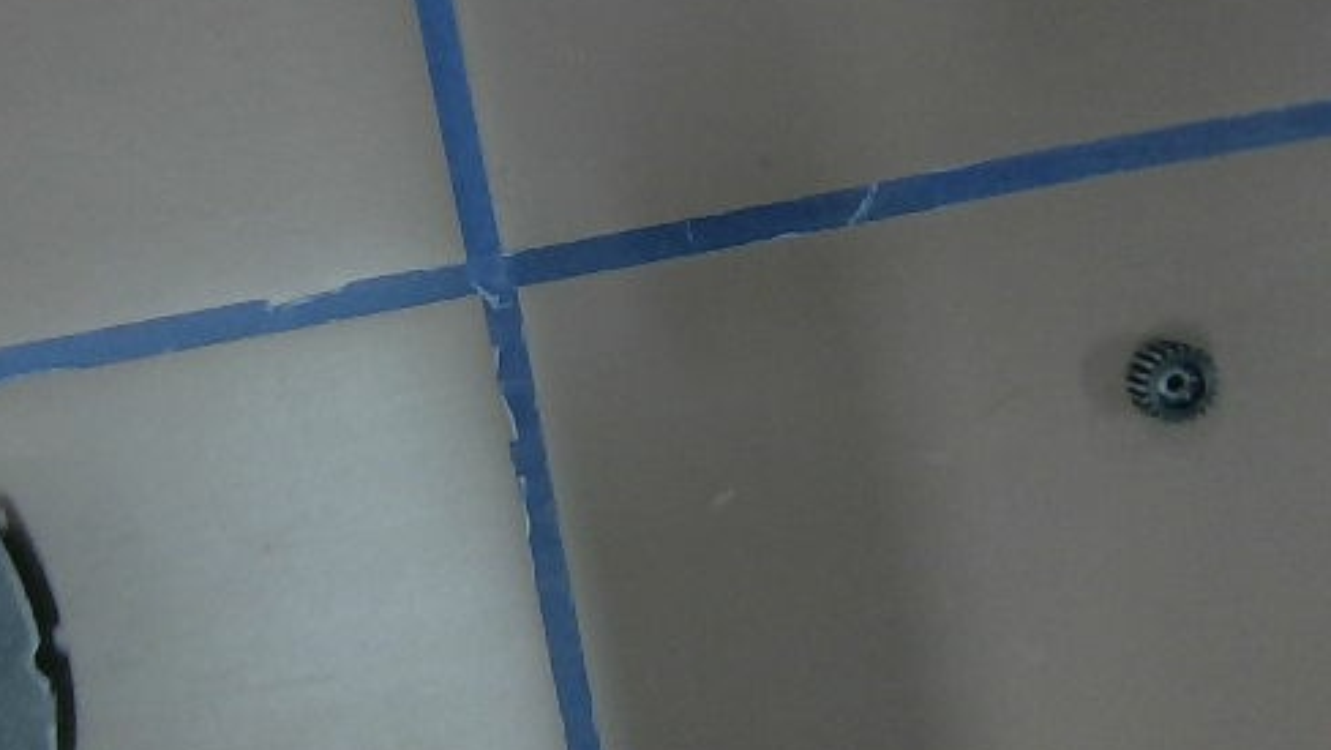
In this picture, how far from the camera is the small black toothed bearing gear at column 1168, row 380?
34.7cm.
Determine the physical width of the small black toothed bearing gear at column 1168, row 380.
2.3cm.
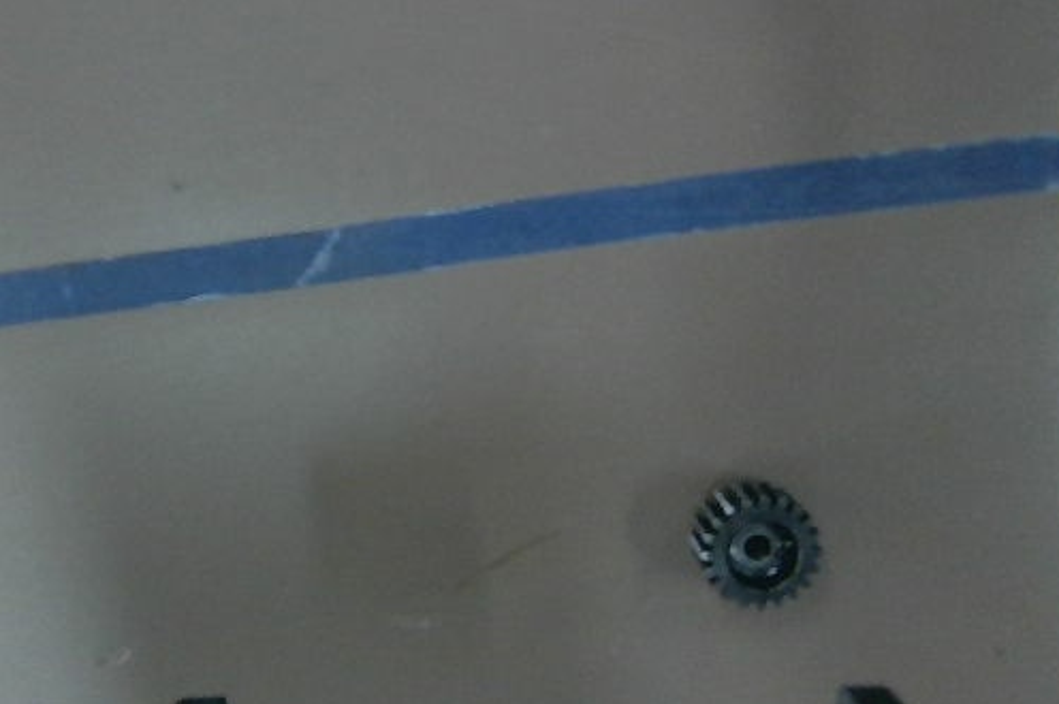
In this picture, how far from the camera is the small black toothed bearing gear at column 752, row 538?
18.4cm.
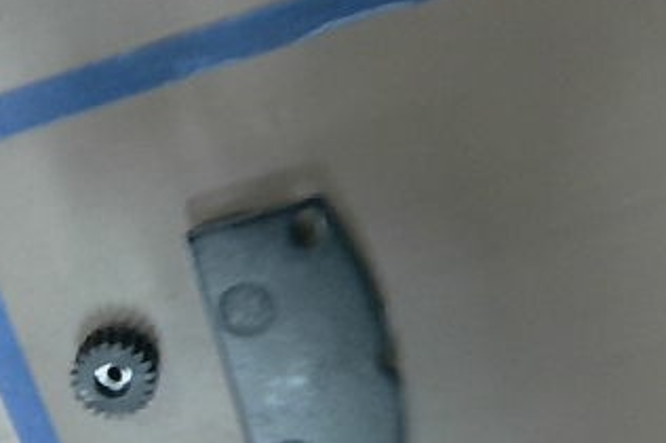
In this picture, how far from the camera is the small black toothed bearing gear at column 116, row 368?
24.7cm.
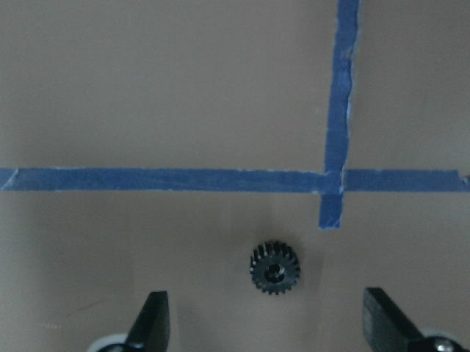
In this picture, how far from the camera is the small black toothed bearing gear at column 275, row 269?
15.1cm.
